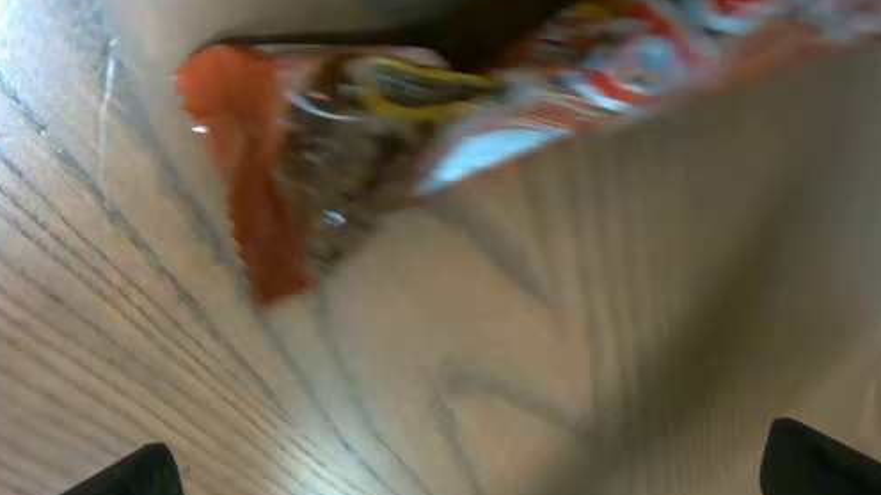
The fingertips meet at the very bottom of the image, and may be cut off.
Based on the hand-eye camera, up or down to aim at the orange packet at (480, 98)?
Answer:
Up.
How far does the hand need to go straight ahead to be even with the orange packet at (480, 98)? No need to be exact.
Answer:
About 5cm.
